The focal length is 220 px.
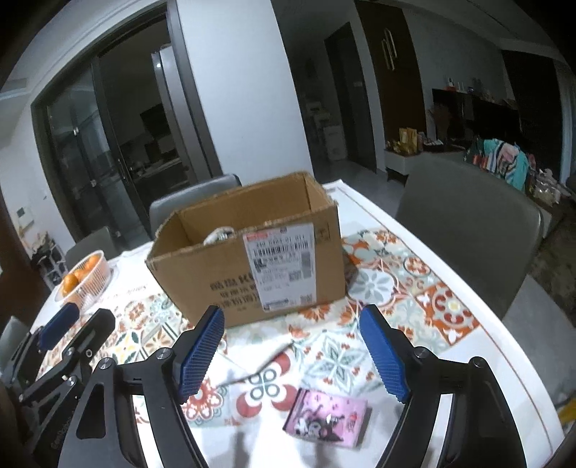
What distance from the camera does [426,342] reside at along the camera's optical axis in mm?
221

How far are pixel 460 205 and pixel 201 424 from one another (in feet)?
1.795

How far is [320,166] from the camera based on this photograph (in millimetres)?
3324

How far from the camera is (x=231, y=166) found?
135.9cm

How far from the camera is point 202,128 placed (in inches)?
46.85

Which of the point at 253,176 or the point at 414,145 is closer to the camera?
the point at 253,176

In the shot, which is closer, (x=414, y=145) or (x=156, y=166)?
(x=414, y=145)

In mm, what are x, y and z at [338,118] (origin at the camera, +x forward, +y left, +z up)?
(3135, -774, 2109)

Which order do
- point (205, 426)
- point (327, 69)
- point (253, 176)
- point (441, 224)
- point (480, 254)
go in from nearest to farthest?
point (205, 426)
point (480, 254)
point (441, 224)
point (253, 176)
point (327, 69)

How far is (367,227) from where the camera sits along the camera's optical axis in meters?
0.449

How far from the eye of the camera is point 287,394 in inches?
8.49

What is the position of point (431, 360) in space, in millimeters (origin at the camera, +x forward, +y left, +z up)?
(62, -52, -42)

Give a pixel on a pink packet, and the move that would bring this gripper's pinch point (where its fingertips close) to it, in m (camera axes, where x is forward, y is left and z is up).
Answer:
(328, 418), offset (0.033, -0.034, -0.123)

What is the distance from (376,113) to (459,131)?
1.342 meters

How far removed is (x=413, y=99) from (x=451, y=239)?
2562 millimetres

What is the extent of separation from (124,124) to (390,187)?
4069 mm

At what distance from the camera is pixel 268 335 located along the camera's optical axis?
292 millimetres

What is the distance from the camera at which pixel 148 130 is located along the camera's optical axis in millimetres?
2662
